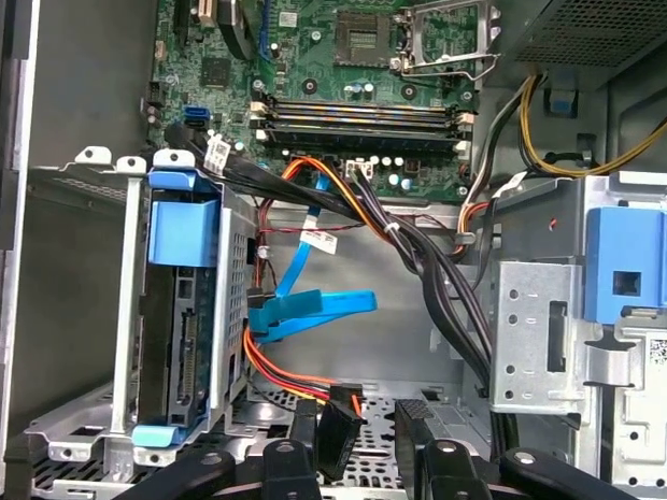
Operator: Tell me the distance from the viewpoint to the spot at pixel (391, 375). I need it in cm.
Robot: 33.3cm
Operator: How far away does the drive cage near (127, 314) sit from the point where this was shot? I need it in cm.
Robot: 17.8cm
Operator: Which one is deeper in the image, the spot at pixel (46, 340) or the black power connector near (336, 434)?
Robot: The spot at pixel (46, 340)
